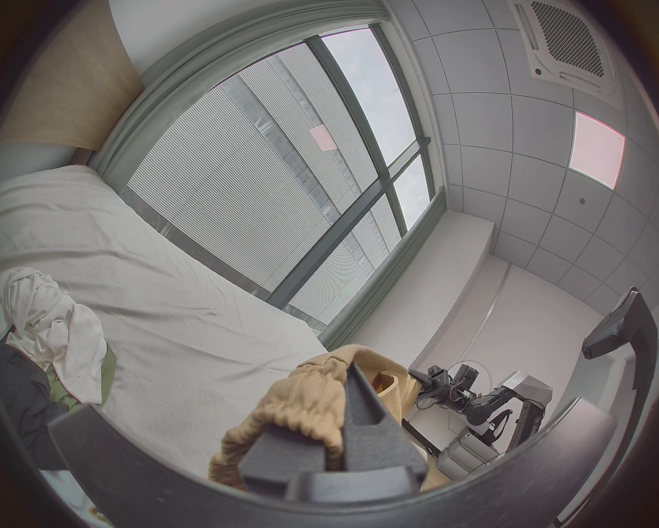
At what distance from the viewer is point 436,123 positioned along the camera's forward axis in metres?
1.47

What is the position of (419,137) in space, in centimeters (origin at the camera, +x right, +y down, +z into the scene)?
(112.1, -157.4, 176.7)

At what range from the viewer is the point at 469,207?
2059mm

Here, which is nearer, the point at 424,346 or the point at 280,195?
the point at 280,195

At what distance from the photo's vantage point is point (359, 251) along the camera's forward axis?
1.81 meters

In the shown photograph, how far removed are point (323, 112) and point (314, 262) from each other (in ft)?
3.98

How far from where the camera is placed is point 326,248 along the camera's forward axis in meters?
1.50

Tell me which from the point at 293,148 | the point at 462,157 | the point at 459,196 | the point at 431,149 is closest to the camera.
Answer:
the point at 293,148

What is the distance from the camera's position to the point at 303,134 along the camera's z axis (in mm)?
1106

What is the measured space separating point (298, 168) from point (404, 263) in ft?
5.59

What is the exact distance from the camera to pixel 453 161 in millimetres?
1721

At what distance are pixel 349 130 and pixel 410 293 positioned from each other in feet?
6.17

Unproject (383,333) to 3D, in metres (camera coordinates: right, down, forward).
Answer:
(0.640, 0.807, 1.958)

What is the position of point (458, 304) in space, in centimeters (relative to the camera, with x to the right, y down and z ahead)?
(170.6, 52.1, 199.7)

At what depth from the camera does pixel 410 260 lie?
2261 mm

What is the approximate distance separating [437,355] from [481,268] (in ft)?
5.07

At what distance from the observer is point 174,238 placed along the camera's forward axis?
83.2 cm

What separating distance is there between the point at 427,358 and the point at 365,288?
57.30 inches

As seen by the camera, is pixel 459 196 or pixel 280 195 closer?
pixel 280 195

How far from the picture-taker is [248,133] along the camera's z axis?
2.959ft

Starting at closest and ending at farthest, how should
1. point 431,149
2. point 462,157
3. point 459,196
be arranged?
1. point 462,157
2. point 431,149
3. point 459,196

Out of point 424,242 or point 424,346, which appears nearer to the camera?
point 424,346

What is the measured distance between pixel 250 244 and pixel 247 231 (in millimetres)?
99
